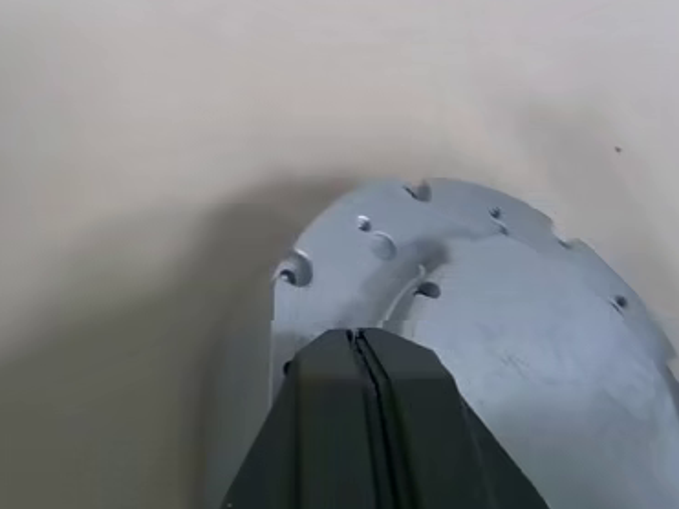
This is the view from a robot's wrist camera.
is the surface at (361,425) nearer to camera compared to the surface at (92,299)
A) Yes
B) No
A) Yes
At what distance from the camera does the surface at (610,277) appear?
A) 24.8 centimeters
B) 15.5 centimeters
B) 15.5 centimeters
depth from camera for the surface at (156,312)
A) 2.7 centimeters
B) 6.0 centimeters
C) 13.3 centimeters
C) 13.3 centimeters
